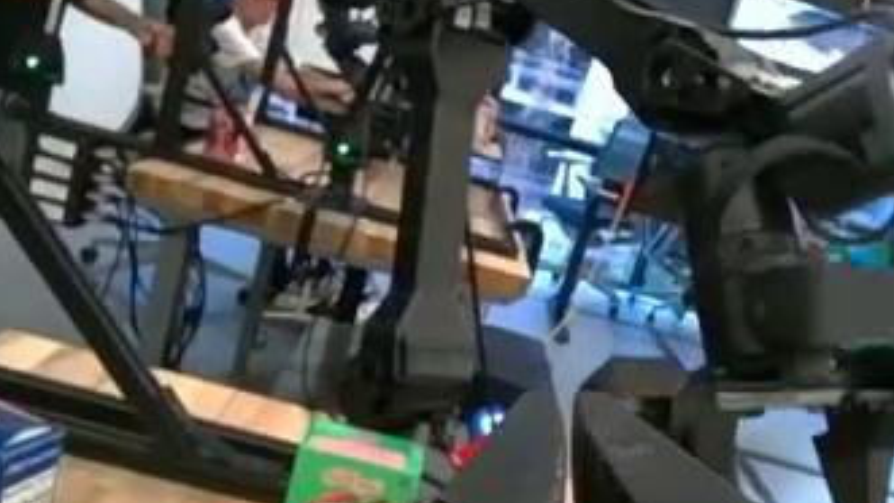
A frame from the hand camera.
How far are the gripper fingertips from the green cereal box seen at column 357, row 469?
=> 43.5 cm
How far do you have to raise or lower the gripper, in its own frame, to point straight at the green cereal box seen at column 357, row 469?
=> 23.0 cm down
